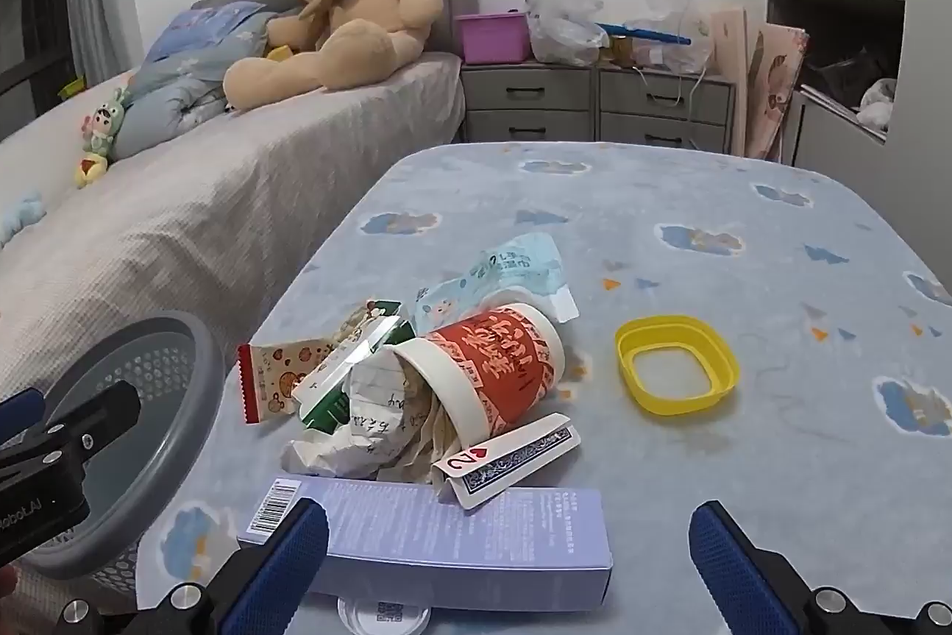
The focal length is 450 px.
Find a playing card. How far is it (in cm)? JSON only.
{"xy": [510, 459], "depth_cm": 19.2}
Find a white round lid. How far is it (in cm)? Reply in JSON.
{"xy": [385, 621], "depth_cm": 16.7}
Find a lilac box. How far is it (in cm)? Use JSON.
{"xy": [451, 540], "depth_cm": 16.0}
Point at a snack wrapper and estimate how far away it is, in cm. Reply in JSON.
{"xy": [282, 378], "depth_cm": 25.4}
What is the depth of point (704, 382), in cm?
26.0
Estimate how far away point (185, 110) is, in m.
1.04
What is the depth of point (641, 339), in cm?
28.0
